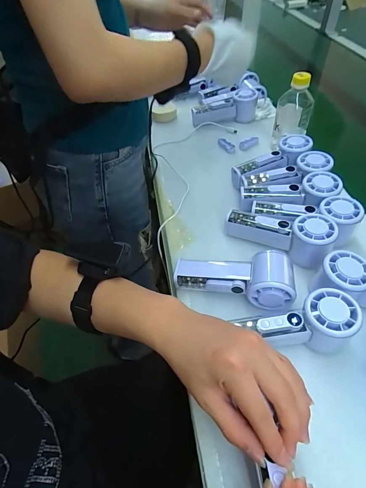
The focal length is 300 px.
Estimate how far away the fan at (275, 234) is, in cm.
43.4
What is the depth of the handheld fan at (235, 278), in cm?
39.4
